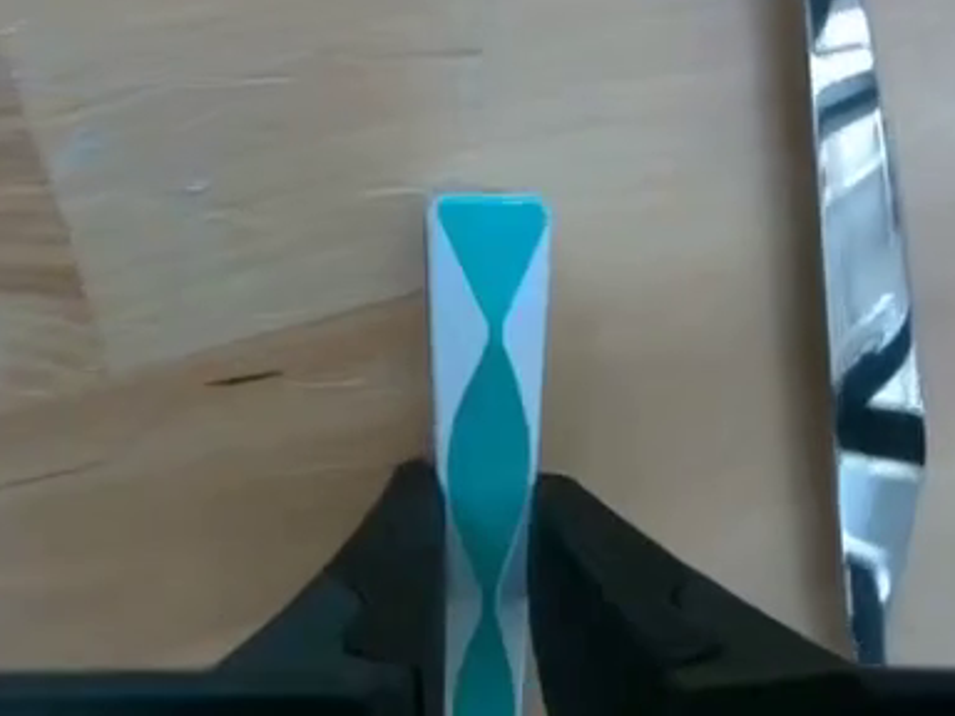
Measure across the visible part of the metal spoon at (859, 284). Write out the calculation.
Real size ≈ 1.2 cm
Edge pixels: (824, 287), (906, 281)
Size in pixels = √((906 − 824)² + (287 − 281)²) = 82 px
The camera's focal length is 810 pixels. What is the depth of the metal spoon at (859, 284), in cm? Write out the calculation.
Depth = focal length × real size ÷ size in pixels = 810 × 1.2 ÷ 82 = 11.9 cm
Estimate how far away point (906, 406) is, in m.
0.118
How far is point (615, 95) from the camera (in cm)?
10.6
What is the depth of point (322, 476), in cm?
11.3
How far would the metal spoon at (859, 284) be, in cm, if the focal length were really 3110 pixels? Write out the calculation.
Depth = focal length × real size ÷ size in pixels = 3110 × 1.2 ÷ 82 = 45.5 cm
